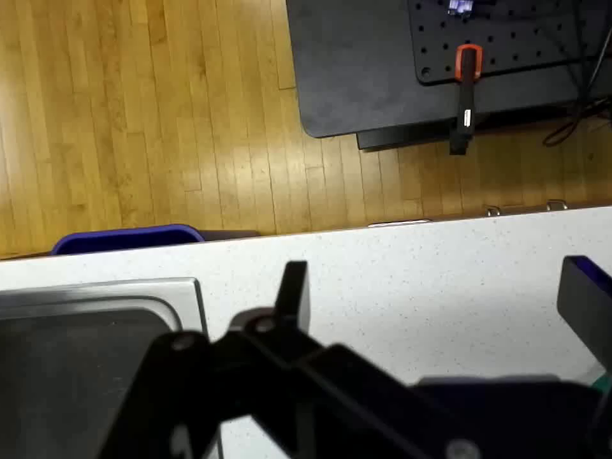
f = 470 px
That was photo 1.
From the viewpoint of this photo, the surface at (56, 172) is 5.5ft away.
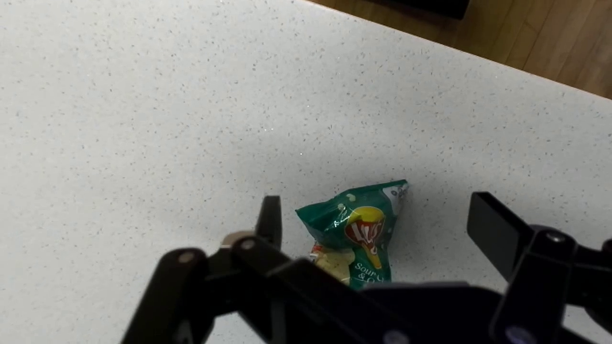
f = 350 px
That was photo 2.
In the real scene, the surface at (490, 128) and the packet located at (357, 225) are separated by 0.6ft, point to point.
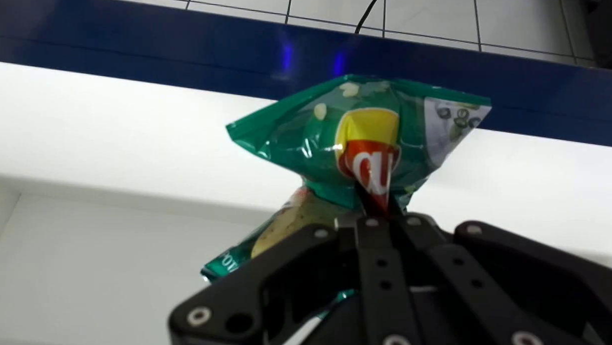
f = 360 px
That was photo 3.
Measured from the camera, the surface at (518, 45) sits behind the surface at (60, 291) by 0.9ft.
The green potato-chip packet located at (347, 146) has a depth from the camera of 0.5ft.
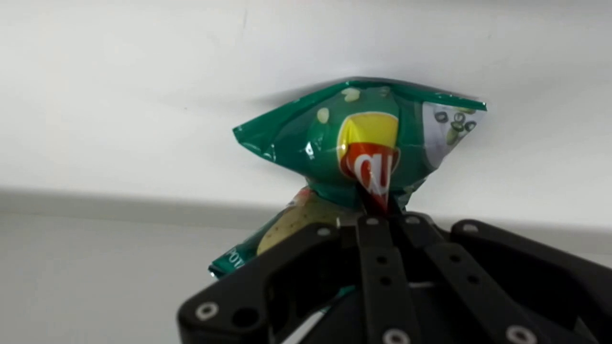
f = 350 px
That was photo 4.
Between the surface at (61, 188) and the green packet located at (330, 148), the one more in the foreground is the green packet located at (330, 148).
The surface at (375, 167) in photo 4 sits 0.5ft from the camera.
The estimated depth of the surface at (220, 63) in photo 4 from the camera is 0.6ft.
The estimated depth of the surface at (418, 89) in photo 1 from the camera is 1.8ft.
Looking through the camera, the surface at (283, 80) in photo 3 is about 0.9ft away.
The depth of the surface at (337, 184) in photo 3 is 0.5ft.
